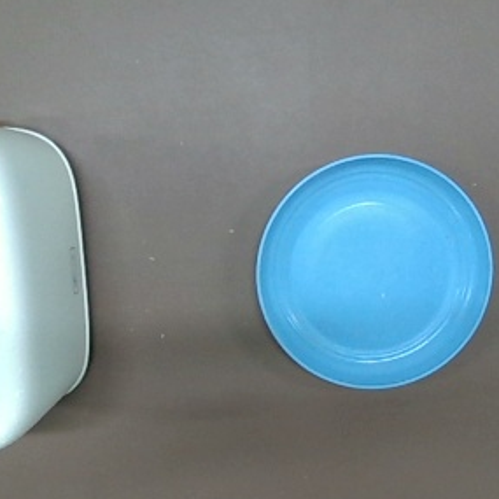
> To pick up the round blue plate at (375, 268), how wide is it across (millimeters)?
Edge to edge, the round blue plate at (375, 268) spans 201 millimeters.
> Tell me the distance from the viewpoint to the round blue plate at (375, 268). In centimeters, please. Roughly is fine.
The round blue plate at (375, 268) lies at roughly 59 centimeters from the camera.
